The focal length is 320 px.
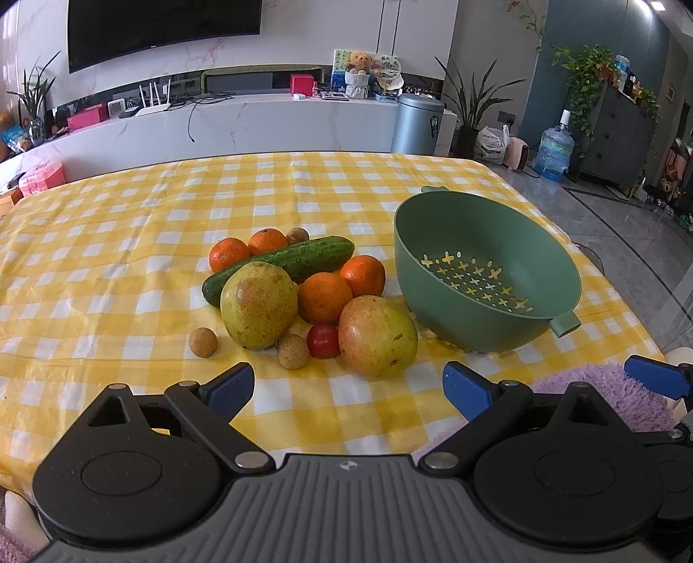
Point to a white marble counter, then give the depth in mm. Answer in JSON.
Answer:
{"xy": [259, 121], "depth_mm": 1517}

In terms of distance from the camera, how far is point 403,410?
237 millimetres

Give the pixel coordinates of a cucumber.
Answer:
[282,269]

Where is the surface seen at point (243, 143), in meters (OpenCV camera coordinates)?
(-0.574, -0.795, 1.576)

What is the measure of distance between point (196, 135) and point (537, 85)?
95.08 inches

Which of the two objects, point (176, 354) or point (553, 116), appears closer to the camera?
point (176, 354)

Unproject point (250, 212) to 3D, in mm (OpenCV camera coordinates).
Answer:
(-136, -105, 424)

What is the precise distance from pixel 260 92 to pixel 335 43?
1.756 ft

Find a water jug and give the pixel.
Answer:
(554, 149)

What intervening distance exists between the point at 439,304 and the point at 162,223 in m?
0.37

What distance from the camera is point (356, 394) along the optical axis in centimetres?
24.4

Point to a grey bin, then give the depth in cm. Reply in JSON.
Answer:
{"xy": [415, 123], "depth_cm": 149.0}

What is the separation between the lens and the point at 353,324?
0.23 m

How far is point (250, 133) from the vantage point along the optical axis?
1.55 m

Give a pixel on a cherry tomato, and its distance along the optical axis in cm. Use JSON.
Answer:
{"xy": [322, 340], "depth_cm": 25.7}

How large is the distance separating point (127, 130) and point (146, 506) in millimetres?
1945

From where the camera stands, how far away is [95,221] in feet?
1.26

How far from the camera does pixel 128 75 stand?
4.143 ft

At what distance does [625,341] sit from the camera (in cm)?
31.1

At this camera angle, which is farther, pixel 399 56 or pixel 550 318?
pixel 399 56

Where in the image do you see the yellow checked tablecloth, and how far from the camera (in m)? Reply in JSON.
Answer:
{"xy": [129, 242], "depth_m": 0.354}

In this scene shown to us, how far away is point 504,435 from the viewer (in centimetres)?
7.1

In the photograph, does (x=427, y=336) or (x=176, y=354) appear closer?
(x=176, y=354)
